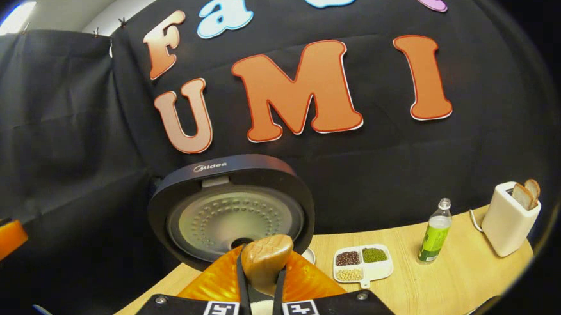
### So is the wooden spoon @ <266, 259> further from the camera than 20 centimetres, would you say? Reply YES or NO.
NO.

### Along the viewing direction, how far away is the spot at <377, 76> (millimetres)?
518 millimetres.

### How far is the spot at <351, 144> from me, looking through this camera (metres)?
0.587 metres.

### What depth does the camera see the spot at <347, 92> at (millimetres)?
551 millimetres.

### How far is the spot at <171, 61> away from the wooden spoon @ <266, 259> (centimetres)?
91.2 centimetres.

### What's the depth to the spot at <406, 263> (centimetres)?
41.0 centimetres.

